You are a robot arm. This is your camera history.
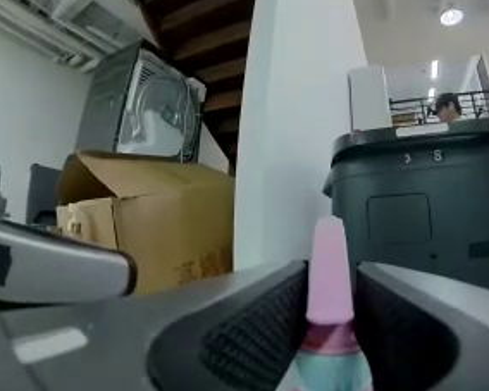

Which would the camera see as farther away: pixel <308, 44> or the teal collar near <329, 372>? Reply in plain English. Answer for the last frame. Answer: Of the two, pixel <308, 44> and the teal collar near <329, 372>, the farther is pixel <308, 44>.
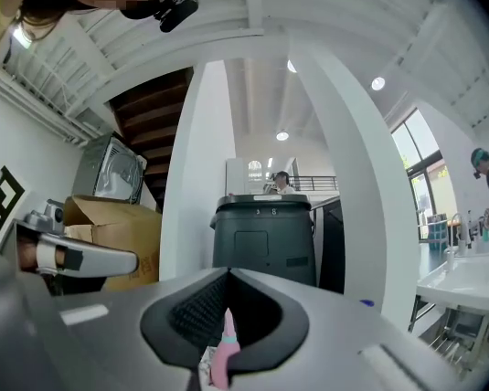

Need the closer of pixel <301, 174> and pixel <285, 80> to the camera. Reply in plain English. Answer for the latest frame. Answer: When pixel <301, 174> and pixel <285, 80> are compared by distance to the camera, the closer is pixel <285, 80>.
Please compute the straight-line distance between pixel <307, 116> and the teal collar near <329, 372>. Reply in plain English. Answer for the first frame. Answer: The vector from pixel <307, 116> to the teal collar near <329, 372> has a length of 37.9 in.
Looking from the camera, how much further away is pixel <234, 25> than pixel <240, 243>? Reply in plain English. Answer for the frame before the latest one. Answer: Along the optical axis, pixel <234, 25> is offset behind pixel <240, 243> by 42.3 in.
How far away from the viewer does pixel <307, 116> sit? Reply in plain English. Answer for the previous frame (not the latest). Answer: The estimated depth of pixel <307, 116> from the camera is 37.9 in.
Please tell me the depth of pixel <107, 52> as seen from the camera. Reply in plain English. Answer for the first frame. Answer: Pixel <107, 52> has a depth from the camera of 95.7 in.
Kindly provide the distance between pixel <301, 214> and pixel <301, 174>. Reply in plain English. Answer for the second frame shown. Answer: The segment joining pixel <301, 214> and pixel <301, 174> has a length of 248.2 in.
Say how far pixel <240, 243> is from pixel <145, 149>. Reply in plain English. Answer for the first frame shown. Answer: The distance separating pixel <240, 243> and pixel <145, 149> is roughly 35.6 in.
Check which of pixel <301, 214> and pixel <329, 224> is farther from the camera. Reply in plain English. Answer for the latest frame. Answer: Between pixel <301, 214> and pixel <329, 224>, the one lying at greater depth is pixel <329, 224>.
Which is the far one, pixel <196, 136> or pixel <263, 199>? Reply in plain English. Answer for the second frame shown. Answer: Between pixel <263, 199> and pixel <196, 136>, the one that lies farther from the camera is pixel <196, 136>.
